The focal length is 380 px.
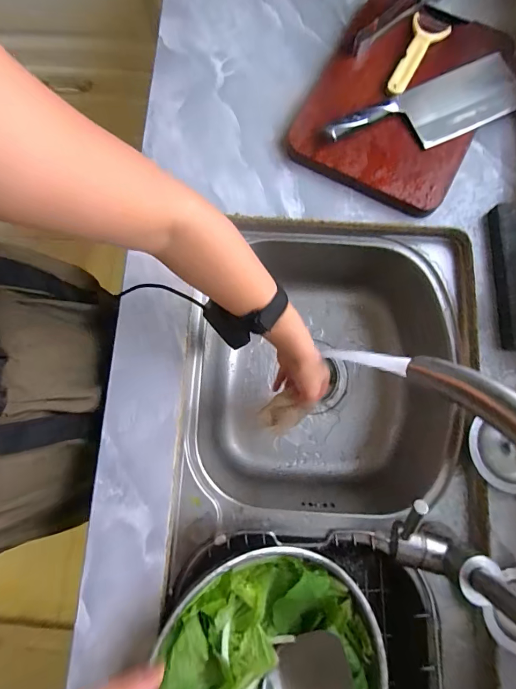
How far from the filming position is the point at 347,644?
495mm

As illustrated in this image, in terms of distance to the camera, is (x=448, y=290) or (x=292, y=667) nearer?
(x=292, y=667)

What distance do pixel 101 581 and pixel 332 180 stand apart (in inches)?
23.98

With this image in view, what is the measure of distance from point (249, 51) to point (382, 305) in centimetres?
49.6

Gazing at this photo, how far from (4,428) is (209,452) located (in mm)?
371

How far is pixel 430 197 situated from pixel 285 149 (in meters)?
0.223

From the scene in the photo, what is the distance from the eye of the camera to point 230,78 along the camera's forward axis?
0.595m

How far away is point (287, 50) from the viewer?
1.986 ft

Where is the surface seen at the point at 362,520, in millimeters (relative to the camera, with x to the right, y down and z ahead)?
(139, 233, 523)

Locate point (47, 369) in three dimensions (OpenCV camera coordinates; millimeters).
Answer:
(-234, 26, 422)

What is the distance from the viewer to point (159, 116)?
56.4 cm

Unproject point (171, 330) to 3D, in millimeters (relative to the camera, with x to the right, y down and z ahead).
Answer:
(-118, -21, 515)

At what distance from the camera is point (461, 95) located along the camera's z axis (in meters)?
0.554

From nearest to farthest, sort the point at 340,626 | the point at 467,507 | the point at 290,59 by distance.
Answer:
1. the point at 340,626
2. the point at 467,507
3. the point at 290,59

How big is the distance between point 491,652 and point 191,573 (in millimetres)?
369

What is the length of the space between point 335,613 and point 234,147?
0.648m

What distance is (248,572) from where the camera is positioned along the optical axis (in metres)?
0.474

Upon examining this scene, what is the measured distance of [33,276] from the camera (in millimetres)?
461

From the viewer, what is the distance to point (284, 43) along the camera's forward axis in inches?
23.90

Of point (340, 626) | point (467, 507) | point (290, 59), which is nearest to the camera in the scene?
point (340, 626)

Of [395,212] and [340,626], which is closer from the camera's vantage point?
[340,626]

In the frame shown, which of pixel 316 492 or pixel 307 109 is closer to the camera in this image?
pixel 307 109

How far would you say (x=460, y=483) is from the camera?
540mm
